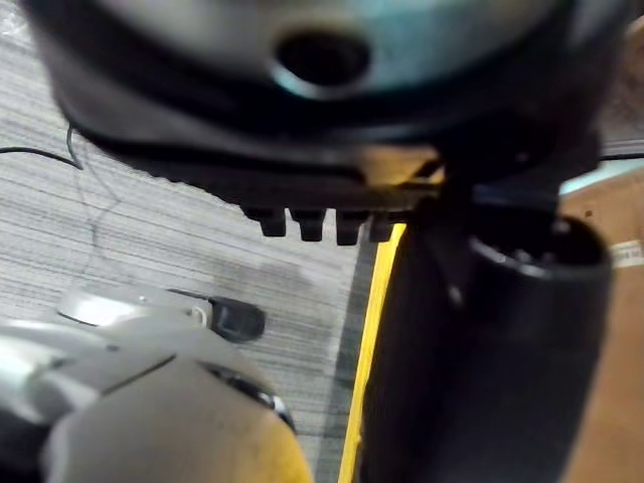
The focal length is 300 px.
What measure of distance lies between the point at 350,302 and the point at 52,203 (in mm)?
547

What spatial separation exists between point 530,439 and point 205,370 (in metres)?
0.07

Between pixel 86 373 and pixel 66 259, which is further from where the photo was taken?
pixel 66 259

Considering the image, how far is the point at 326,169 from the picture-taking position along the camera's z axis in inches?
2.28

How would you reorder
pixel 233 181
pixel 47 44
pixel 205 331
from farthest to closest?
pixel 205 331 > pixel 233 181 > pixel 47 44

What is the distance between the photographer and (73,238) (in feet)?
1.56

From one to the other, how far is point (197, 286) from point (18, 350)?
0.51 m

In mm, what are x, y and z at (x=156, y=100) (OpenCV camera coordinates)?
(-28, -25, 47)

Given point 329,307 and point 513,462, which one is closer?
point 513,462

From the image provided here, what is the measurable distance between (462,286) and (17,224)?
0.64m

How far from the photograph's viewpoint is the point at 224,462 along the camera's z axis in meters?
0.06

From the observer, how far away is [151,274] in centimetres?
51.2

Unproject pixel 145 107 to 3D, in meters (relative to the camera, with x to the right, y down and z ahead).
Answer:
(-0.030, -0.025, 0.048)

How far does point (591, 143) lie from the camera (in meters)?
0.06

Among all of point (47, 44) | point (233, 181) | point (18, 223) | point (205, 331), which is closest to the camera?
point (47, 44)

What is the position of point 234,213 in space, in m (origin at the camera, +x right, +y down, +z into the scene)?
(-0.194, -0.091, 0.586)

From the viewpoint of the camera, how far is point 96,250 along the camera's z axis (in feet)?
1.59

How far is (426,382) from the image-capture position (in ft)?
0.18

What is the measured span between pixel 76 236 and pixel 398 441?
0.60 metres

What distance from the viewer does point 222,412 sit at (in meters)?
0.07

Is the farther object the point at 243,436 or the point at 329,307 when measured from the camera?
the point at 329,307

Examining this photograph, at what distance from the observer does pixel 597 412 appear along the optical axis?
33.0 centimetres

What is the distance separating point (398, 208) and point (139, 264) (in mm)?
554
